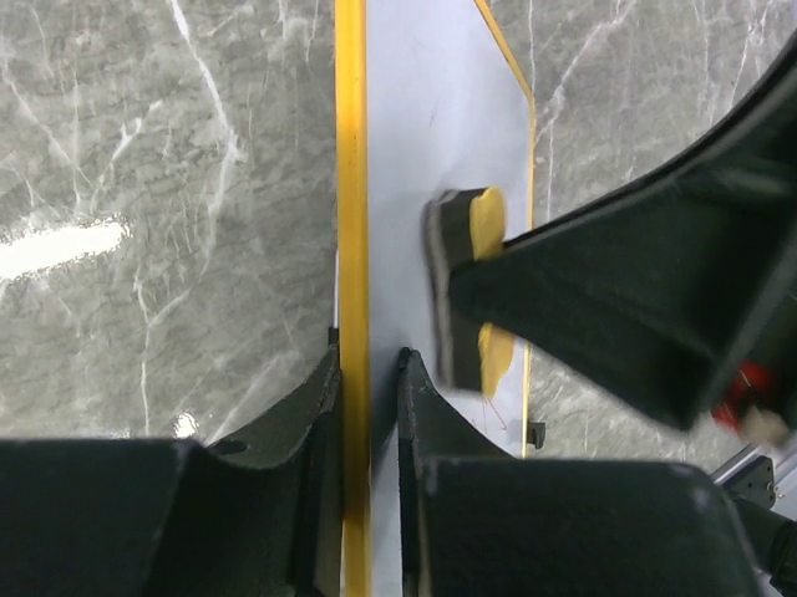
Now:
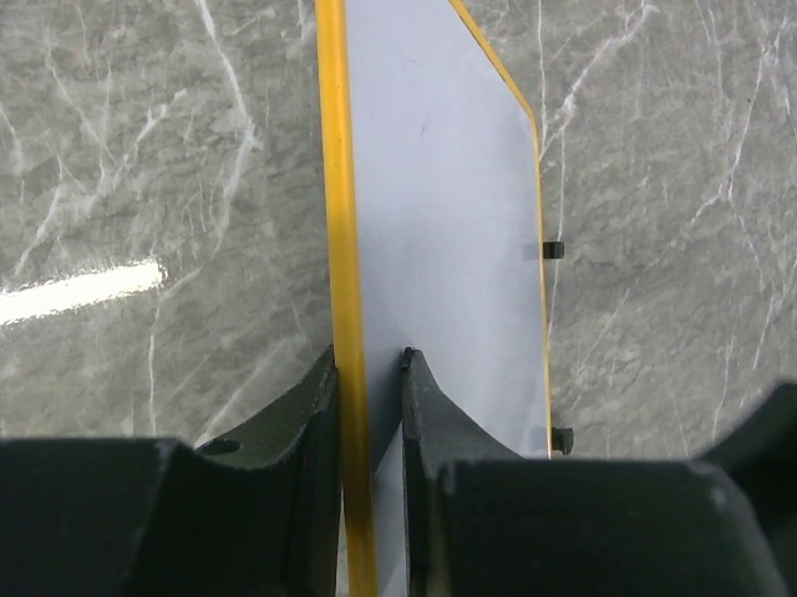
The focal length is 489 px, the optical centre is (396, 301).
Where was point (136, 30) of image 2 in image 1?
[102, 35]
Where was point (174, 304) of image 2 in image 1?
[164, 329]
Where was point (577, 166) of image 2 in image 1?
[564, 160]
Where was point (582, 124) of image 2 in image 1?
[570, 117]
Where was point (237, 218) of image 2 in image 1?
[223, 236]
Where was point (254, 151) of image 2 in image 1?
[238, 163]
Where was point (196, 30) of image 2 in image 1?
[168, 32]
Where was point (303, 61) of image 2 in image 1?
[285, 62]
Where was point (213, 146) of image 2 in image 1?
[194, 160]
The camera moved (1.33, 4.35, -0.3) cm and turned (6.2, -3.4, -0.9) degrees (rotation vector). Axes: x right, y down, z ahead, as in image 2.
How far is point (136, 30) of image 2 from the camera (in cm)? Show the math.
Same point in image 1: (102, 35)
Lens distortion: small
Without the rotation = (102, 35) rotated by (-6.2, 3.4, 0.9) degrees = (157, 103)
Shift in y = 103 − 30 = 73 px
Pixels from centre = 103 − 301 = -198 px
Depth = (focal length × move down − pixels from centre × move ahead) ÷ shift = (489 × 4.35 − (-198) × (-0.3)) ÷ 73 = (2127.15 − 59.4) ÷ 73 = 2067.75 ÷ 73 = 28.3 cm
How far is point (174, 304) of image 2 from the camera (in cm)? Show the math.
Same point in image 1: (164, 329)
Lens distortion: small
Without the rotation = (164, 329) rotated by (-6.2, 3.4, 0.9) degrees = (195, 378)
Shift in y = 378 − 304 = 74 px
Pixels from centre = 378 − 301 = 77 px
Depth = (focal length × move down − pixels from centre × move ahead) ÷ shift = (489 × 4.35 − 77 × (-0.3)) ÷ 74 = (2127.15 − (-23.1)) ÷ 74 = 2150.25 ÷ 74 = 29.1 cm
